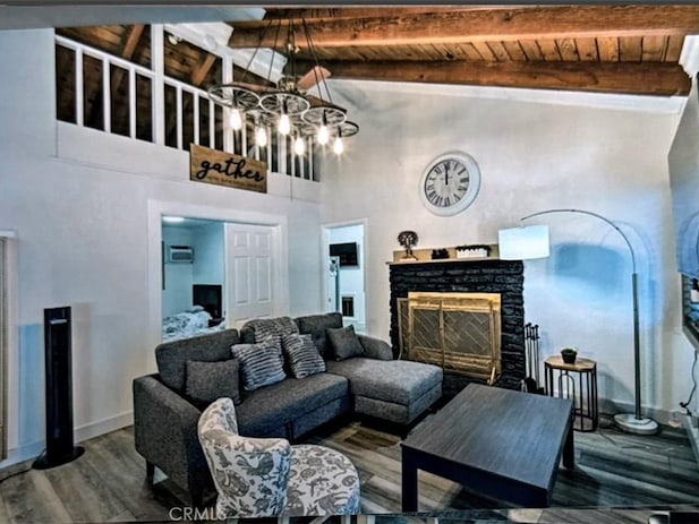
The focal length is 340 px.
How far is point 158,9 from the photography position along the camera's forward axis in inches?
35.8

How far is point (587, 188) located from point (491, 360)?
1.88 m

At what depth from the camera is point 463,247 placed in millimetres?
3759

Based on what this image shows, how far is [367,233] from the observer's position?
4.66 meters

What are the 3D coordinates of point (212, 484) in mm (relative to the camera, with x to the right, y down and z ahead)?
(-707, 1152, 1784)

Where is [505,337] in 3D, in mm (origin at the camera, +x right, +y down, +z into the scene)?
(1598, 775, 3504)

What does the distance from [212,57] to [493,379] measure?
4.61m

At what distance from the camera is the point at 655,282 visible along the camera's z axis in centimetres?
283

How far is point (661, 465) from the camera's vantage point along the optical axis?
2.11m

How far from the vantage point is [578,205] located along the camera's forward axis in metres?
3.19

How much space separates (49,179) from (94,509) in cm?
235

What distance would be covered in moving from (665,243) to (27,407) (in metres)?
5.07

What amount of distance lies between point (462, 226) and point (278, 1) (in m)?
3.45

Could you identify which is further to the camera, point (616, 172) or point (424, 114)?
point (424, 114)

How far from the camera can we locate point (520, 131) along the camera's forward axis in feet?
11.5

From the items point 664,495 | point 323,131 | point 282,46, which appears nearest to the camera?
point 664,495

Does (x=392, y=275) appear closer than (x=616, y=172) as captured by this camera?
No

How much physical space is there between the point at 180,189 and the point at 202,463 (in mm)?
2737

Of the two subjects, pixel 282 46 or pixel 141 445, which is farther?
pixel 282 46

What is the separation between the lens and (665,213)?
2811mm

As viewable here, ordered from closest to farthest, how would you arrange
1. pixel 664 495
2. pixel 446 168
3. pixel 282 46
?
pixel 664 495 → pixel 282 46 → pixel 446 168

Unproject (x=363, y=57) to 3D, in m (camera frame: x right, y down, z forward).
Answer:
(0.15, -2.31, 3.88)

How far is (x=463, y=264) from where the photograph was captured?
3761 mm
